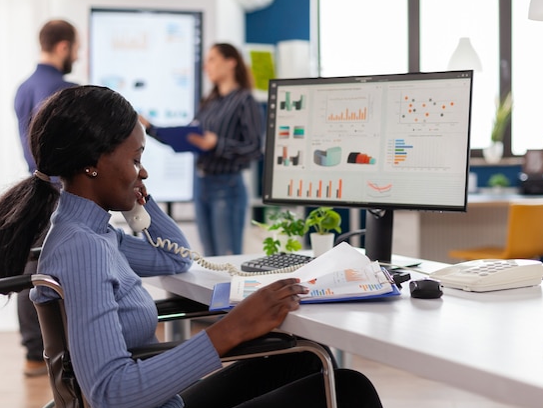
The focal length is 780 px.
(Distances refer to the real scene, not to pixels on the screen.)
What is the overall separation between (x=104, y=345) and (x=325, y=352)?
1.26 feet

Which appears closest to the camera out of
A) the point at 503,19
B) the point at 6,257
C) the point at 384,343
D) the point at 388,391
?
the point at 384,343

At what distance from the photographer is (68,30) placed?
3499mm

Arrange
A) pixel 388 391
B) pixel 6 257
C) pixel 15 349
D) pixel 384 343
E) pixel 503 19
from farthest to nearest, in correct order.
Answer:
pixel 503 19
pixel 15 349
pixel 388 391
pixel 6 257
pixel 384 343

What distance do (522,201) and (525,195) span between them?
0.62 meters

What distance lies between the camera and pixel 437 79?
187 centimetres

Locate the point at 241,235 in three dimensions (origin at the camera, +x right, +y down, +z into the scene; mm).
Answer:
(-157, 162, 4042)

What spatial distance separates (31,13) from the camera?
431 cm

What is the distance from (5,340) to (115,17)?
1.82 meters

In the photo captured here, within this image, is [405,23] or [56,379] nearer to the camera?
[56,379]

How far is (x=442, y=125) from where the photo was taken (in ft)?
6.10

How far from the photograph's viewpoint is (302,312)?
140cm

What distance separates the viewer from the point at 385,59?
5673mm

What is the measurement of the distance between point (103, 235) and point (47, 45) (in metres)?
2.26

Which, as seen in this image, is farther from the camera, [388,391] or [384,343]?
[388,391]

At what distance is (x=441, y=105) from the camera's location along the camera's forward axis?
6.12ft

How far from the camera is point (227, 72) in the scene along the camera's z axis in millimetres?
4025

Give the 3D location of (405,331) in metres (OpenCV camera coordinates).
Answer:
(0.21, 0.20, 1.24)

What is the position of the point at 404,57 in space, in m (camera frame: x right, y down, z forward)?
(0.96, -1.05, 5.64)

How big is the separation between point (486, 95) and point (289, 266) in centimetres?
400

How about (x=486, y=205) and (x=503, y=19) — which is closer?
(x=486, y=205)

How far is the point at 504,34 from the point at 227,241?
106 inches

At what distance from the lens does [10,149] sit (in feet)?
14.2
